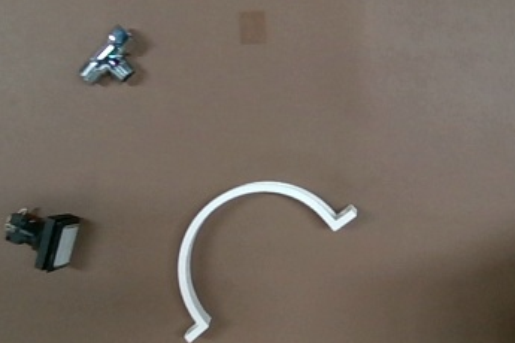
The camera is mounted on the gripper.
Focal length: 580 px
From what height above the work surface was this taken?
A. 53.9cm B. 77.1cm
A. 53.9cm
